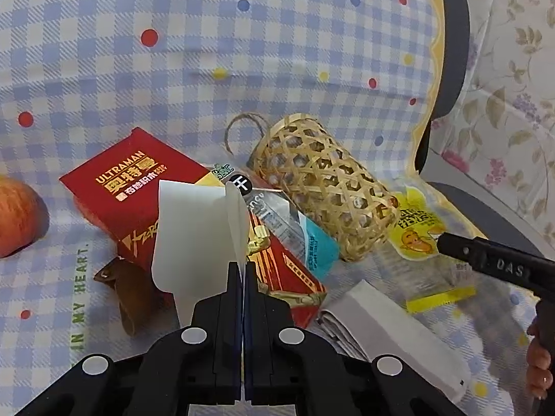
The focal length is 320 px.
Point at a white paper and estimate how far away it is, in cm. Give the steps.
Location: (198, 239)
Endpoints: (154, 251), (245, 259)
Apparent span = sqrt((245 - 154)**2 + (259 - 251)**2) = 91 px
Actual span ~ 3.9 cm
Depth = focal length * actual span / apparent span = 320 * 3.9 / 91 = 13.7 cm
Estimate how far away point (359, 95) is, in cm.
33.2
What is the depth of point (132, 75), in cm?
23.7
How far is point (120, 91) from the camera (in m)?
0.240
